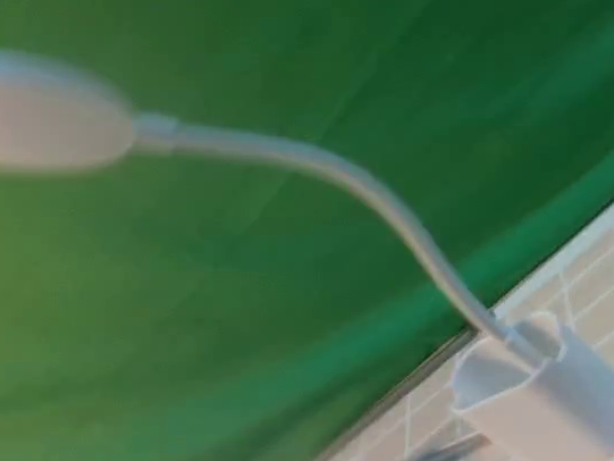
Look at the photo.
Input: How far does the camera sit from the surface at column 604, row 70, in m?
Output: approx. 0.629 metres
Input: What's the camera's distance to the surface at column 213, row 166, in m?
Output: approx. 0.709 metres
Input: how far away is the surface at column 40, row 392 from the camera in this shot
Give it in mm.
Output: approx. 816 millimetres
